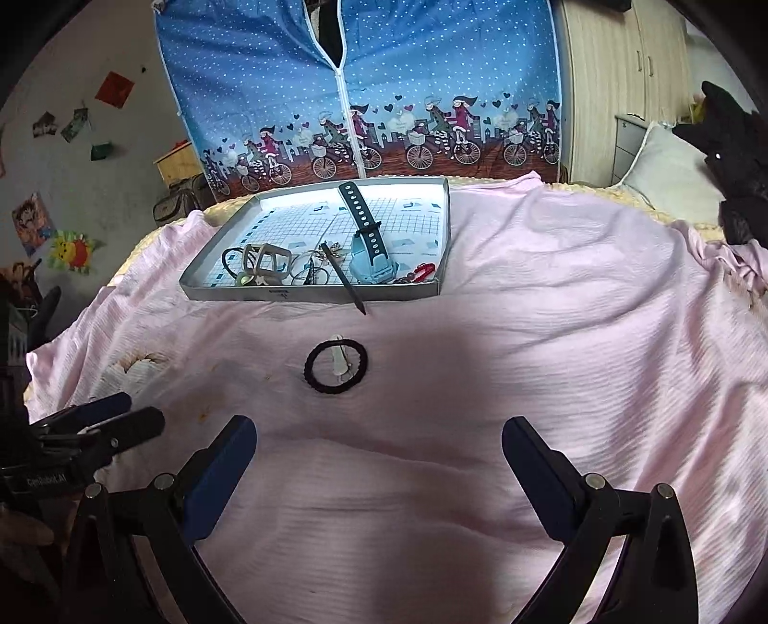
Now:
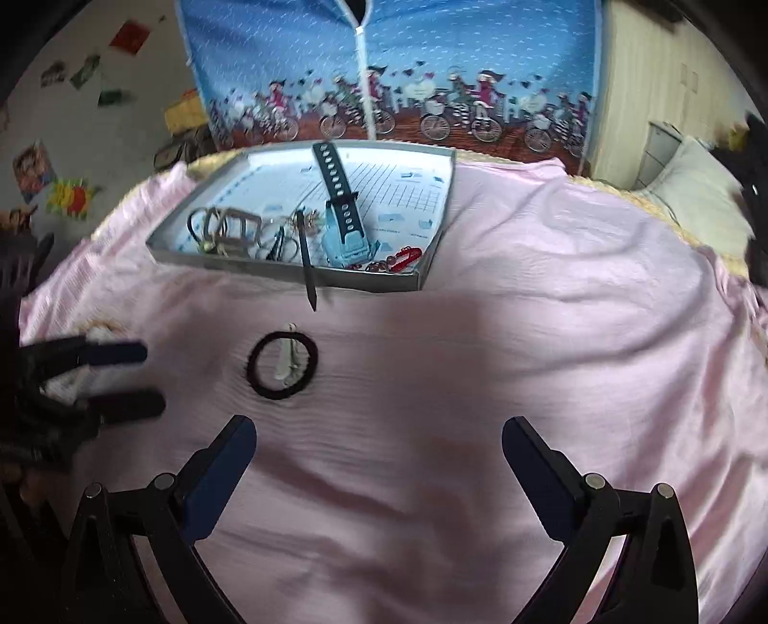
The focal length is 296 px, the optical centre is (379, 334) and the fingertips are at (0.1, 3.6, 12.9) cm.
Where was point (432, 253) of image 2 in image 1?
[444, 265]
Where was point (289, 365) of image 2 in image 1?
[344, 365]
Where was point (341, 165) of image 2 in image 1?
[363, 199]
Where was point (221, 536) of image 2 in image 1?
[300, 512]
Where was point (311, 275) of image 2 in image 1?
[353, 291]
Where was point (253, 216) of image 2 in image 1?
[284, 250]
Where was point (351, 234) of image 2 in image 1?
[378, 257]
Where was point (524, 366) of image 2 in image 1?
[532, 340]
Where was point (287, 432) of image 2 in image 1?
[350, 416]
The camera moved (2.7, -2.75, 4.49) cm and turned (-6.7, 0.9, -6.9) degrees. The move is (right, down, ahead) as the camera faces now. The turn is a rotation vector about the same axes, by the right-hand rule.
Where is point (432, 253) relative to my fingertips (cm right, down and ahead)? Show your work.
Same point in image 1: (444, 265)
Lens distortion: too large to triangulate
Estimated depth ≈ 22.5 cm
Right of the camera ≈ 4.2 cm
Down from the camera ≈ -6.4 cm
From the fingertips = (right, down, depth) − fingertips = (4.2, -6.4, 22.5) − (0.1, 3.6, 12.9) = (4.1, -10.0, 9.6) cm
Would the fingertips close on that exact spot? no
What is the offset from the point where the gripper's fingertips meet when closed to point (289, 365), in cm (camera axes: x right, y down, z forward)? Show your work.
Same point in image 1: (344, 365)
Lens distortion: small
Without the rotation = (344, 365) rotated by (6.7, -0.9, 6.9) degrees = (338, 326)
Shift in x = 338 − 289 = 49 px
Pixels from centre = 338 − 379 = -41 px
Depth = (focal length × move right − pixels from centre × move ahead) / shift = (296 × 2.7 − (-41) × 4.49) / 49 = (799.2 − (-184.09)) / 49 = 983.29 / 49 = 20.1 cm
Right of the camera ≈ -6.4 cm
Down from the camera ≈ 2.2 cm
From the fingertips = (right, down, depth) − fingertips = (-6.4, 2.2, 20.1) − (0.1, 3.6, 12.9) = (-6.5, -1.4, 7.2) cm
Would the fingertips close on that exact spot? no
